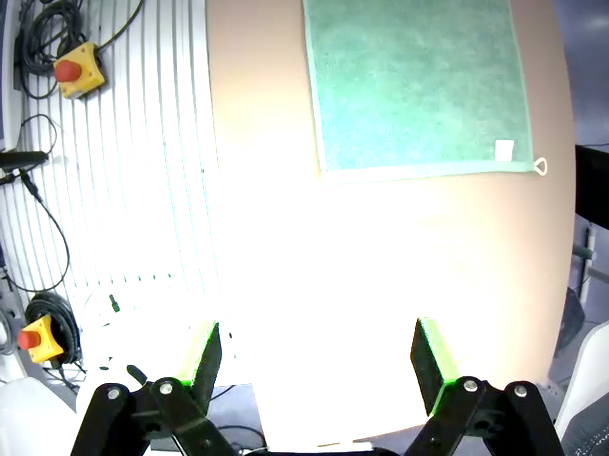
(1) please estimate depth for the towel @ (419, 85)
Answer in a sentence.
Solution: The towel @ (419, 85) lies at roughly 424mm from the camera.
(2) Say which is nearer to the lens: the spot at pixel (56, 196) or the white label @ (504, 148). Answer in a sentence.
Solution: In this photo, of the spot at pixel (56, 196) and the white label @ (504, 148), the one closer to the camera is the white label @ (504, 148).
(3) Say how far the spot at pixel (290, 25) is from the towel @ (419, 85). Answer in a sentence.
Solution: In the real scene, the spot at pixel (290, 25) and the towel @ (419, 85) are separated by 191mm, point to point.
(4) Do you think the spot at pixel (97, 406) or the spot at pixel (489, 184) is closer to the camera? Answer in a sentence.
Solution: Looking at the spot at pixel (97, 406) and the spot at pixel (489, 184), the camera sits closer to the spot at pixel (97, 406).
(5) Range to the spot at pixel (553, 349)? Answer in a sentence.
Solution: Looking through the camera, the spot at pixel (553, 349) is about 561mm away.
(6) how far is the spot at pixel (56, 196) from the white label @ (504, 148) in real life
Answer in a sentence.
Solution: The estimated distance from the spot at pixel (56, 196) to the white label @ (504, 148) is 784mm.
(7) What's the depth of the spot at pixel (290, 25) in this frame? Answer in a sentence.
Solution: The picture puts the spot at pixel (290, 25) at a depth of 391mm.
